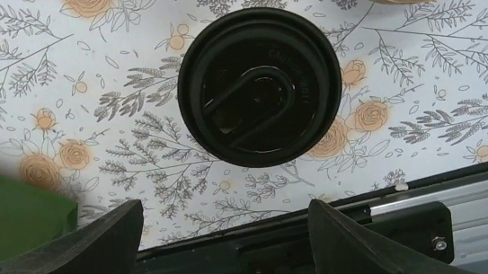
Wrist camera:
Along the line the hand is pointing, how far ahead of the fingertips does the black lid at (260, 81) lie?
6.8 cm in the pointing direction.
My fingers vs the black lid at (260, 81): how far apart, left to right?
Looks like 1.8 cm right.
